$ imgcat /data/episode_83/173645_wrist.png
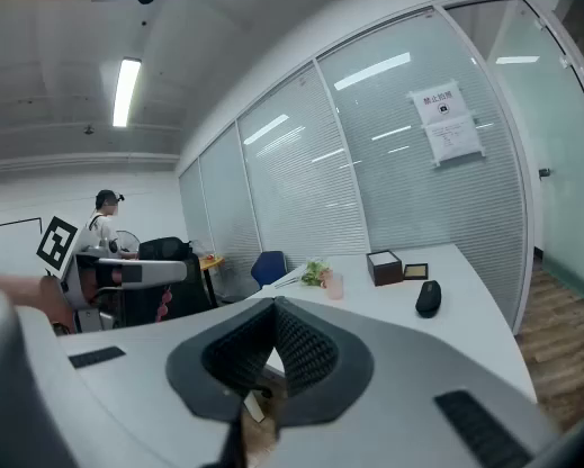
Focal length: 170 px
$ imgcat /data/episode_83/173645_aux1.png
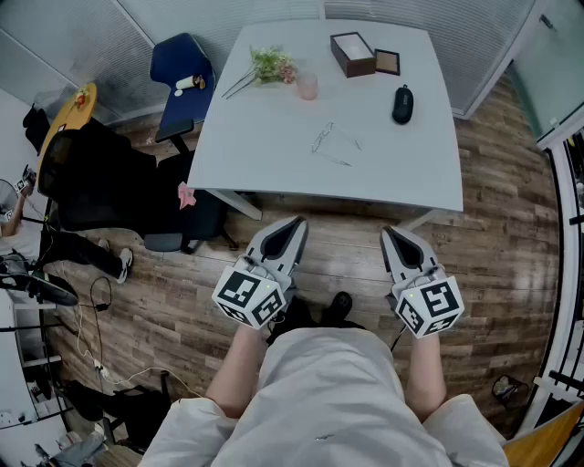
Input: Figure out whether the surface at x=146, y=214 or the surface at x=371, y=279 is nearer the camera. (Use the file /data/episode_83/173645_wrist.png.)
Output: surface at x=371, y=279
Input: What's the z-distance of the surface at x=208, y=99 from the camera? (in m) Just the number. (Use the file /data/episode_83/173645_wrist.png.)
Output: 1.89
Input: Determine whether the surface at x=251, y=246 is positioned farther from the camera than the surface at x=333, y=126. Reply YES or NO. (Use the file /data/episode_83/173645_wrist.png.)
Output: YES.
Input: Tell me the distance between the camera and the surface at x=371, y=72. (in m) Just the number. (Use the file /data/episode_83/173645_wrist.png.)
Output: 0.84
